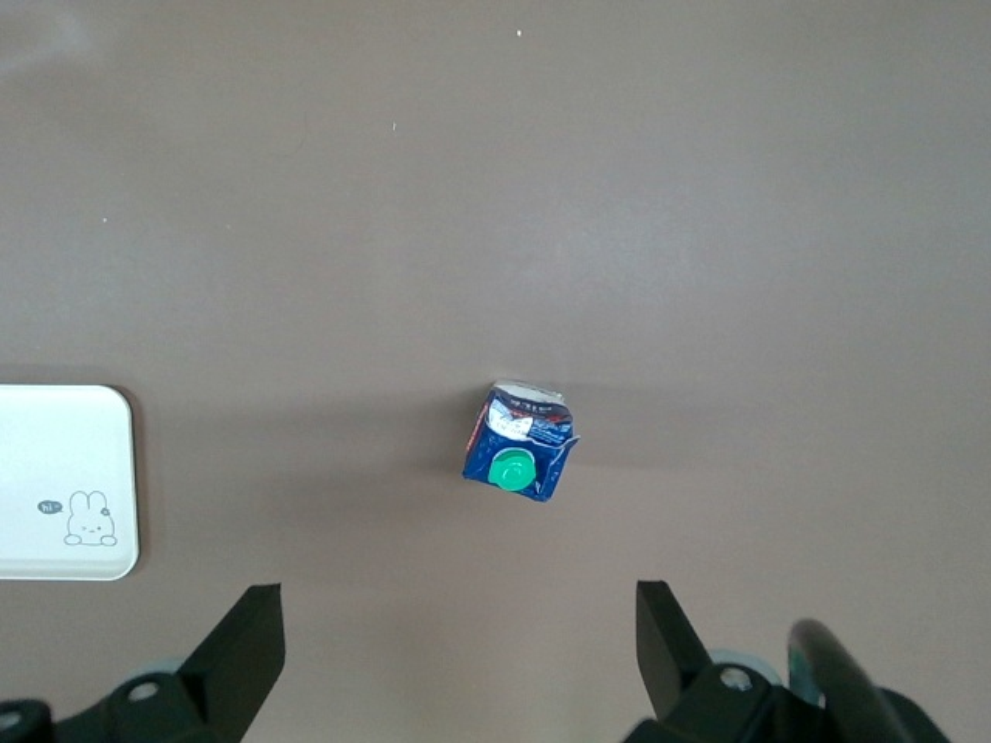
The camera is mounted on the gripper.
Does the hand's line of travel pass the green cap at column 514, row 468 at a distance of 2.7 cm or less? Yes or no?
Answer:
no
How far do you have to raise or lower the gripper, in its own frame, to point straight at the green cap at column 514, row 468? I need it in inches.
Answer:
down 1.7 in
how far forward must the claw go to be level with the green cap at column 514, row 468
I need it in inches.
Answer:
10.9 in
